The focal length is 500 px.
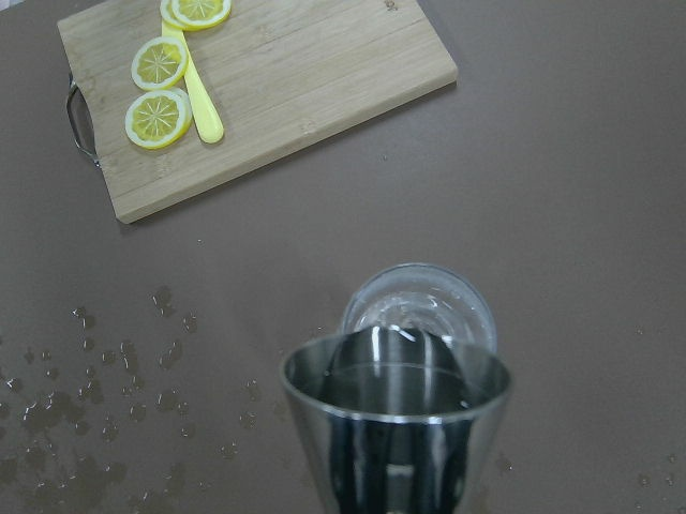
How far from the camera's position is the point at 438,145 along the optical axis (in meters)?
0.440

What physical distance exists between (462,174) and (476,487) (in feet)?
0.819

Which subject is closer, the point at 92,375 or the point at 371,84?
the point at 92,375

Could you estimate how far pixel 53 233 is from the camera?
45.5cm

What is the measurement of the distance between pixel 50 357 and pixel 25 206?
0.149 meters

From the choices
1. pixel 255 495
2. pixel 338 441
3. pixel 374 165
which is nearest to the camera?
pixel 338 441

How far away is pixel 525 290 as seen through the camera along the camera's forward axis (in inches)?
15.62

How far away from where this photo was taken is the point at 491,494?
35.9 centimetres

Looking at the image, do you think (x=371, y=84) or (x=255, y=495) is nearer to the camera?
(x=255, y=495)

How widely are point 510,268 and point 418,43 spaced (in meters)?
0.221

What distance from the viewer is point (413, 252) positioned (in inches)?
16.36

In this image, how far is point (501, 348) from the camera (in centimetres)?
38.6

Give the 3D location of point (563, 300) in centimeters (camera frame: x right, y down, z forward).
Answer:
(17.3, 3.2, 39.2)

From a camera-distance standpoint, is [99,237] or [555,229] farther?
[99,237]

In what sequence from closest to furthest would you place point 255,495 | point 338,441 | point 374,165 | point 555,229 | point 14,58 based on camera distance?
point 338,441
point 255,495
point 555,229
point 374,165
point 14,58

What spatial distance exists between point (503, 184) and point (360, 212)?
4.85 inches

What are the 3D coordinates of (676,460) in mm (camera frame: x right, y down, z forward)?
(237, 143, 352)

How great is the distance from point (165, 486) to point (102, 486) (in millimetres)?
52

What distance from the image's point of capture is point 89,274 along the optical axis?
1.442 ft

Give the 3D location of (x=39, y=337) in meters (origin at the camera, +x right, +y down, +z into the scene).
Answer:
(-0.262, 0.067, 0.428)

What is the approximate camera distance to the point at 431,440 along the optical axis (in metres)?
0.228

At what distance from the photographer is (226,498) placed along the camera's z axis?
377 mm

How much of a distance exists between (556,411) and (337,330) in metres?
0.176
